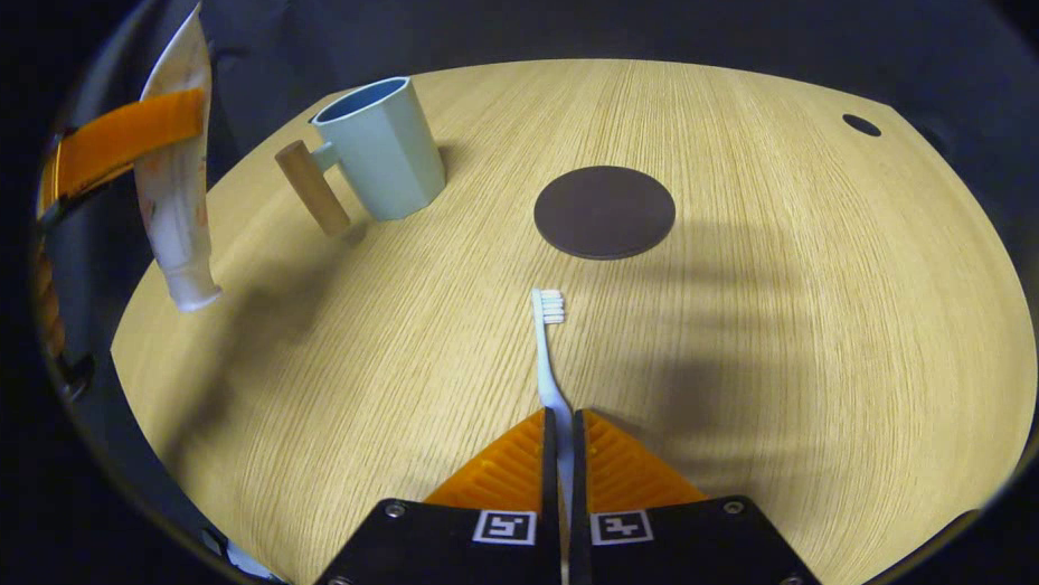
By my estimate, the cup is eighteen centimetres from the camera.
Side to side, the width of the coaster is about eight centimetres.
Going straight from the coaster at column 604, row 213 to the wooden table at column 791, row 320 covers twelve centimetres.
The direct distance between the white toothbrush at column 547, row 355 and the cup at column 380, row 147 works out to sixteen centimetres.
